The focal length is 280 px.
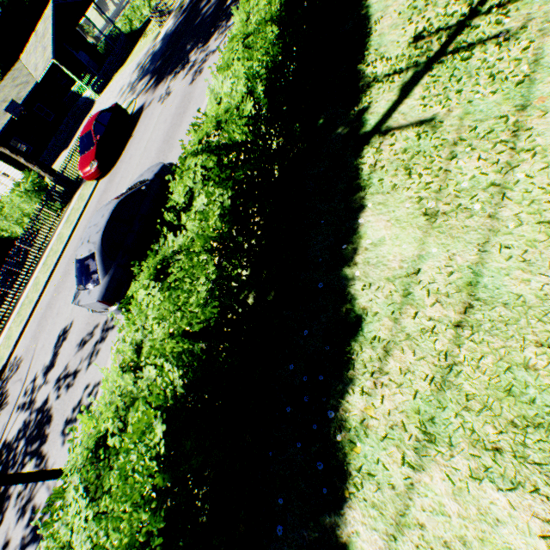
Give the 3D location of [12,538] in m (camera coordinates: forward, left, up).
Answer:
(6.51, 6.21, -6.23)

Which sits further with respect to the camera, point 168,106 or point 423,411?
point 168,106

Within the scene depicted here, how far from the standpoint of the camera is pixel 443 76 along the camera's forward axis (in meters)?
4.79

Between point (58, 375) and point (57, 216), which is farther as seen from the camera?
point (57, 216)

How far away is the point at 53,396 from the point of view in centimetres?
819

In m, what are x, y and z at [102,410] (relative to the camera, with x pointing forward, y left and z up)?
(3.08, 1.93, -1.52)

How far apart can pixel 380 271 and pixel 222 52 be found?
5.29 m

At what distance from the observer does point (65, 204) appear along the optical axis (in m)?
17.1

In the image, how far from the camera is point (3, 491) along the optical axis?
7.63 meters

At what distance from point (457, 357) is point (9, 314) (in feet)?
65.0

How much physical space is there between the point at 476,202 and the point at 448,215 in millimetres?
340

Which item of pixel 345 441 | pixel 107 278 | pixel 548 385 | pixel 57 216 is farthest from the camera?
pixel 57 216

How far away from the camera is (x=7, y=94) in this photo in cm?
2950

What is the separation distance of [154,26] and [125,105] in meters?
16.1

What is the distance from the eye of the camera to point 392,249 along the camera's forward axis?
4043 mm

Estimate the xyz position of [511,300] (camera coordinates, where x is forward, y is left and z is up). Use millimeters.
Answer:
(3027, -2606, -279)

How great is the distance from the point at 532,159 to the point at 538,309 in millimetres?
1986

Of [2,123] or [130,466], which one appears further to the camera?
[2,123]

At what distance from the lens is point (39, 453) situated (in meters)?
7.35

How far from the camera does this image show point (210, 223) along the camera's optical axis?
362cm

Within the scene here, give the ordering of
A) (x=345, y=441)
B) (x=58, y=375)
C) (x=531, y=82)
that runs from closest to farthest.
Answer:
1. (x=345, y=441)
2. (x=531, y=82)
3. (x=58, y=375)

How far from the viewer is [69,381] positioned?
8039 mm

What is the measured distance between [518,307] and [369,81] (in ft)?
17.6
